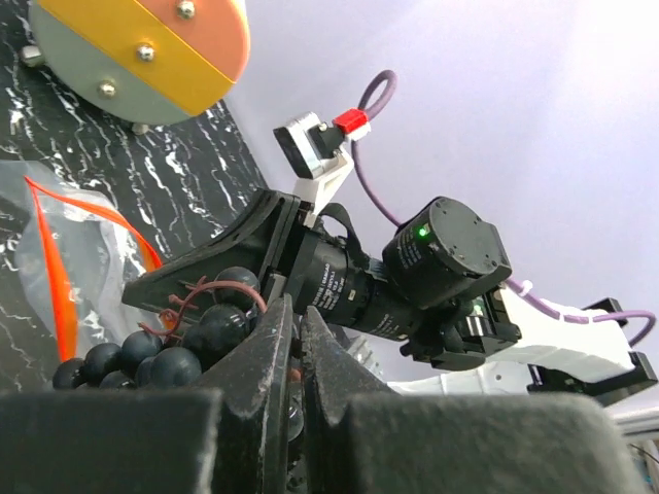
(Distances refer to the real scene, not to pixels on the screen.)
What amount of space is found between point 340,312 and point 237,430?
26.1cm

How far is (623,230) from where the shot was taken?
720 millimetres

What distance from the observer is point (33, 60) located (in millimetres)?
515

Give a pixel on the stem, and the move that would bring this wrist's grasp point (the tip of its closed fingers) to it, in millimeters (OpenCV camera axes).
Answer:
(200, 288), offset (-68, 6, 122)

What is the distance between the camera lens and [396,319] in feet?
1.06

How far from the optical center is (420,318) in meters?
0.33

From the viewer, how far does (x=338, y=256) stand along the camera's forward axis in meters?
0.31

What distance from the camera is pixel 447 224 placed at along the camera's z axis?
282 millimetres

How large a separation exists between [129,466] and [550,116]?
32.05 inches

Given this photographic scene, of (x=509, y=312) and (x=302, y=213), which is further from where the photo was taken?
(x=509, y=312)

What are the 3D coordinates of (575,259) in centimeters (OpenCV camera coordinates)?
(40.3, 2.2, 75.4)

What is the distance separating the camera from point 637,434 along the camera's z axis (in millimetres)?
696

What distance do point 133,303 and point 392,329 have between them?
0.592 feet

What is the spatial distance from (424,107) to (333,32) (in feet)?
0.73

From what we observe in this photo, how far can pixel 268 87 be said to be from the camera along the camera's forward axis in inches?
35.36

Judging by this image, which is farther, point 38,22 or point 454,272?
point 38,22

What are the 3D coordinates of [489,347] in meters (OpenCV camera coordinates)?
(0.121, 0.076, 0.344)

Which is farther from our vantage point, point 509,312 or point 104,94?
point 104,94
